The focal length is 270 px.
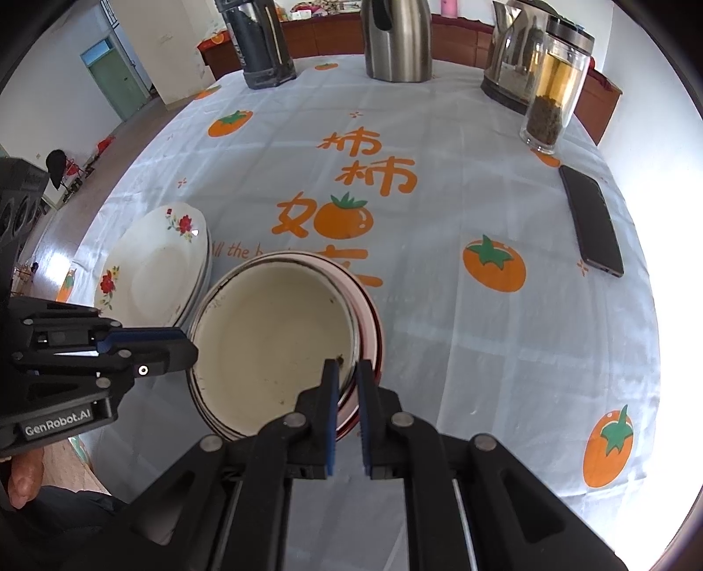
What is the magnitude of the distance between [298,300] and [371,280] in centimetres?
7.3

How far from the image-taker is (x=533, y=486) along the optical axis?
45 mm

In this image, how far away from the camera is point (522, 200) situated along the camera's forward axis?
237mm

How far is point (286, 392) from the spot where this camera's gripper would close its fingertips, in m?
0.061

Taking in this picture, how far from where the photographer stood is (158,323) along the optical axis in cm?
21.9

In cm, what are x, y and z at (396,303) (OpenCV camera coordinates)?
(4.2, 0.2, 21.2)

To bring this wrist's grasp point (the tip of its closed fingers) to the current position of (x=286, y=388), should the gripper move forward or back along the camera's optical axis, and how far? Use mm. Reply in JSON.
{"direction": "forward", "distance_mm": 41}

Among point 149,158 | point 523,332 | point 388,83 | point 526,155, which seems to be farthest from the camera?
point 149,158

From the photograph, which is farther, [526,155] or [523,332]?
[526,155]

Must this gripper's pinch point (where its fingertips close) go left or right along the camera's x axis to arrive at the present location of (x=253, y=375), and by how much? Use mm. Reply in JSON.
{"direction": "left", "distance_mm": 63}

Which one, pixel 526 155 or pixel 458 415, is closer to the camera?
pixel 458 415

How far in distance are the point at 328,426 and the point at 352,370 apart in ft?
0.150

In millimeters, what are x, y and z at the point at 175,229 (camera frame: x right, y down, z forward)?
(-185, -78, 247)

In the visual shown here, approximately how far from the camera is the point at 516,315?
0.194 metres

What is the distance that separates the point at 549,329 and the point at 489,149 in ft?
0.782

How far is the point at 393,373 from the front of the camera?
192 millimetres

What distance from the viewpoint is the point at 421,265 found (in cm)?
22.2

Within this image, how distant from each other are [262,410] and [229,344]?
0.049 meters

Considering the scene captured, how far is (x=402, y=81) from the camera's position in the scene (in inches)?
14.40

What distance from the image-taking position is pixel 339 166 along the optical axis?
282 millimetres

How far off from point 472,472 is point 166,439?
0.257m

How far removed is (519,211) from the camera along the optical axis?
0.763 ft

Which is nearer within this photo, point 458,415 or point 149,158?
point 458,415

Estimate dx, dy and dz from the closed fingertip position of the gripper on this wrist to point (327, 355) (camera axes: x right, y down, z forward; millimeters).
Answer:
(-11, -2, 35)

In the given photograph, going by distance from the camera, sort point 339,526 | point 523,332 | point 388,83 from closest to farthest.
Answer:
point 339,526, point 523,332, point 388,83

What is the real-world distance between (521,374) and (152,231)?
400 millimetres

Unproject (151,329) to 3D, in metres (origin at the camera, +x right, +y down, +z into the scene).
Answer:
(-0.115, 0.017, 0.130)
